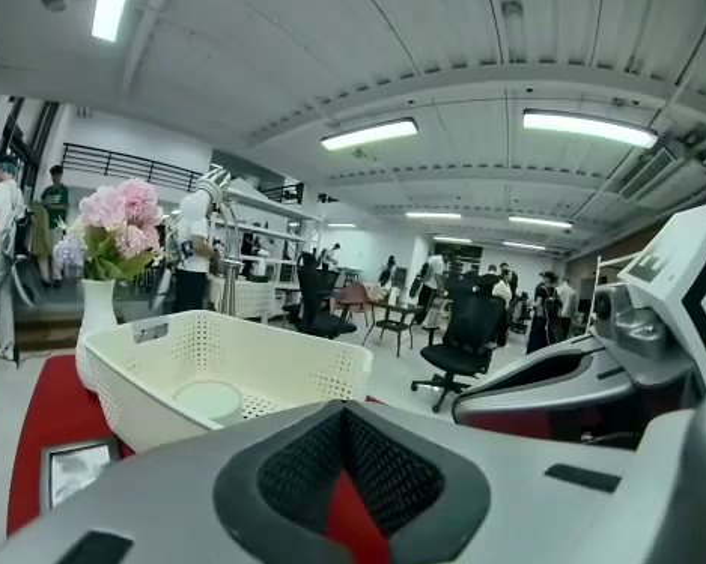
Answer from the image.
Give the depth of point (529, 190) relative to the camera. ~3.129 m
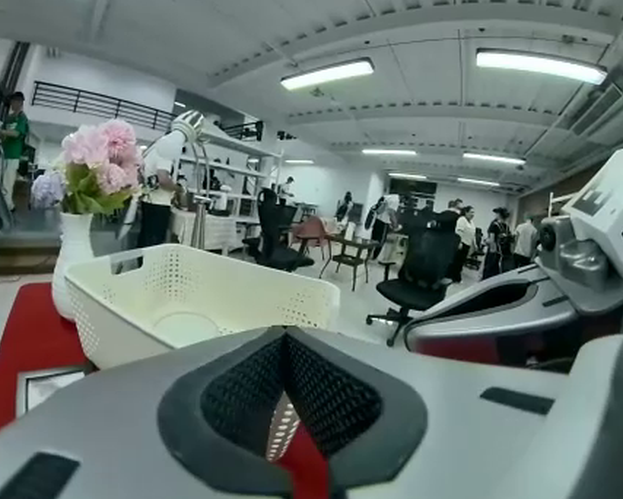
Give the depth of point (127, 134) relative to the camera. ~0.223 m
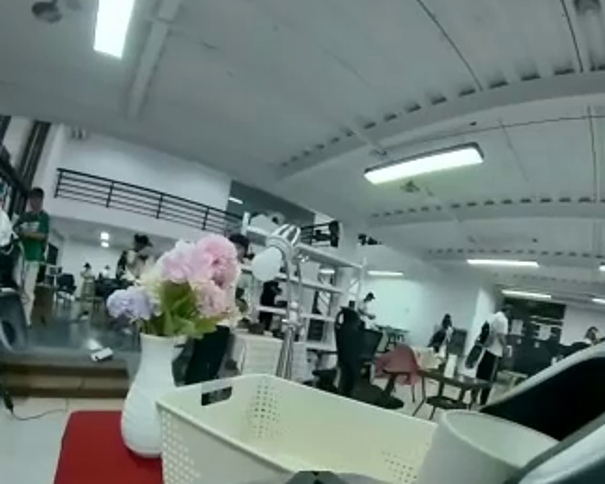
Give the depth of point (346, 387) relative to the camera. ~1.920 m
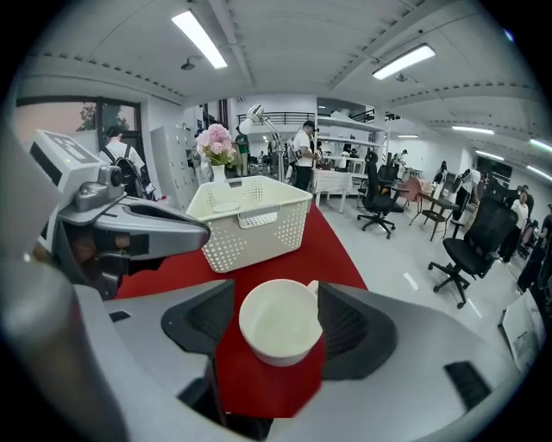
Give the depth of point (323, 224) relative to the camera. ~0.445 m
